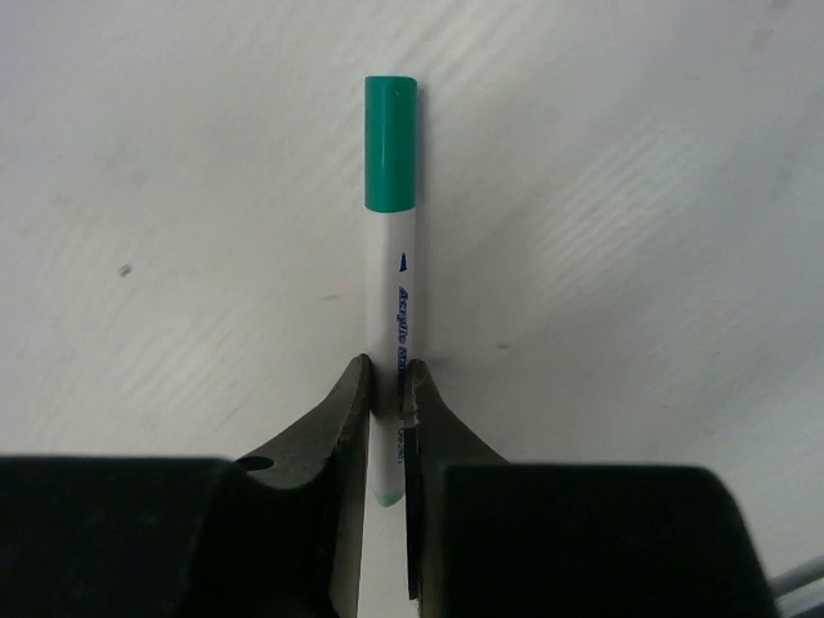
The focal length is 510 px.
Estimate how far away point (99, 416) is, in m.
0.179
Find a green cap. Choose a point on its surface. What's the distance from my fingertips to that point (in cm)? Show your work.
Where the fingertips would meet: pixel (390, 372), depth ≈ 14.9 cm
Green cap: pixel (390, 95), depth ≈ 11.6 cm
Ahead = object depth - fingertip depth = 11.6 - 14.9 = -3.3 cm
Right of the fingertips ≈ 0.1 cm
Down from the fingertips ≈ -6.8 cm
Straight-line distance = √(ahead² + right² + down²) = √((-3.3)² + 0.1² + (-6.8)²) = 7.6 cm
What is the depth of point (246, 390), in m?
0.165
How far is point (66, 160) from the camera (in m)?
0.144
